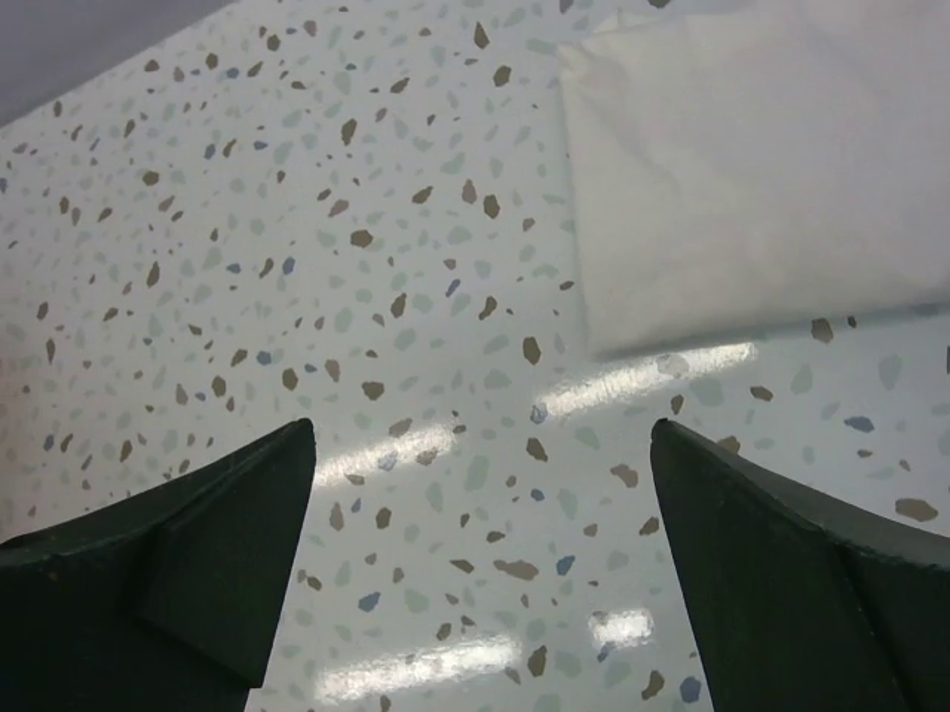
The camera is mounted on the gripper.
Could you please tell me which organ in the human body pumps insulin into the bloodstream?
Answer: The pancreas
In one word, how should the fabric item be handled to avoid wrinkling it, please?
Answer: Gently
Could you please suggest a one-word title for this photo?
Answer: Speckles
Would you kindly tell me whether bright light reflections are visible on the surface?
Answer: Yes, several are visible.
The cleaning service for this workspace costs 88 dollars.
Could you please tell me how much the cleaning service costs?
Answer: The cleaning service costs 88 dollars.
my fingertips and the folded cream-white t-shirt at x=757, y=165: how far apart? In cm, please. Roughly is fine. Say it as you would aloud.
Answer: thirty centimetres
